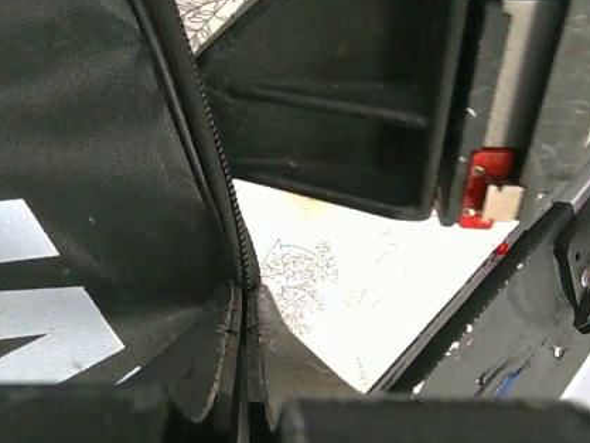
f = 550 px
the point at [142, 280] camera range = 17.2 cm
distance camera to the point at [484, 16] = 10.0 cm
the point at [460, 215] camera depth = 12.4 cm
